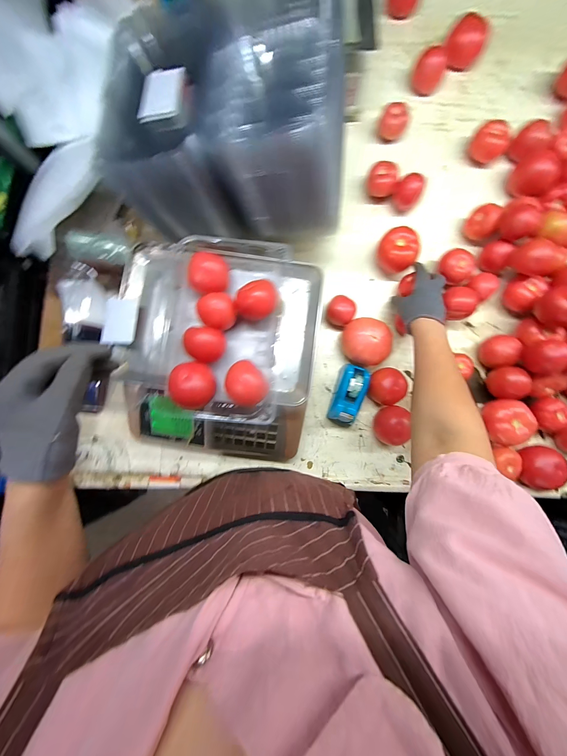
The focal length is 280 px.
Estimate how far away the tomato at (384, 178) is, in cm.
57.2
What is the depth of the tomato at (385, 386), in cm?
53.7
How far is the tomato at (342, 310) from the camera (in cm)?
55.9
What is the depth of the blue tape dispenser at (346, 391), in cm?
53.2
